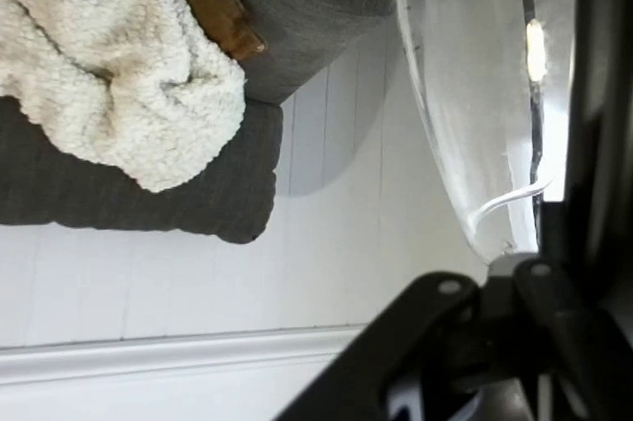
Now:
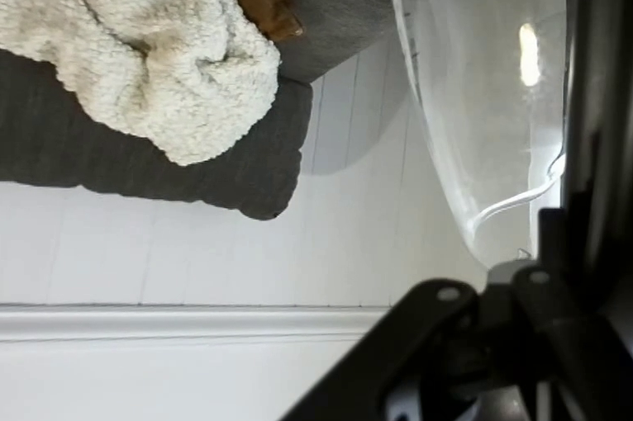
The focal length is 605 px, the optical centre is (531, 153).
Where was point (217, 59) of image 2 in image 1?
[182, 81]
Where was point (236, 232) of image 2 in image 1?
[215, 258]
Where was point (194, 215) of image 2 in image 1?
[171, 243]
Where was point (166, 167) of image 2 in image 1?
[139, 195]
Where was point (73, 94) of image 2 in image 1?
[39, 126]
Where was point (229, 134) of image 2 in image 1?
[199, 156]
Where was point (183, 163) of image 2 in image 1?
[155, 190]
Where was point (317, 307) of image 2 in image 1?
[305, 328]
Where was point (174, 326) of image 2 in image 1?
[159, 357]
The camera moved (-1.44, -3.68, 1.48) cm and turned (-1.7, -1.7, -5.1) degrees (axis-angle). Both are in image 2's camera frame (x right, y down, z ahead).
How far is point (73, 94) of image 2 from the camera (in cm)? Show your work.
Match in image 1: (39, 126)
Lens distortion: small
Without the rotation = (39, 126) rotated by (1.7, 1.7, 5.1) degrees = (72, 67)
Disparity in y = 67 - 94 = -27 px
Pixels from centre = 67 - 153 = -86 px
Depth = (focal length · move down - pixels from centre · move ahead) / disparity = (605 · (-3.68) - (-86) · 1.48) / (-27) = (-2226.4 - (-127.28)) / (-27) = -2099.12 / (-27) = 77.7 cm
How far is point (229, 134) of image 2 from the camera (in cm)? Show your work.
Match in image 1: (199, 156)
Lens distortion: small
Without the rotation = (199, 156) rotated by (1.7, 1.7, 5.1) degrees = (223, 110)
Disparity in y = 110 - 134 = -24 px
Pixels from centre = 110 - 153 = -43 px
Depth = (focal length · move down - pixels from centre · move ahead) / disparity = (605 · (-3.68) - (-43) · 1.48) / (-24) = (-2226.4 - (-63.64)) / (-24) = -2162.76 / (-24) = 90.1 cm
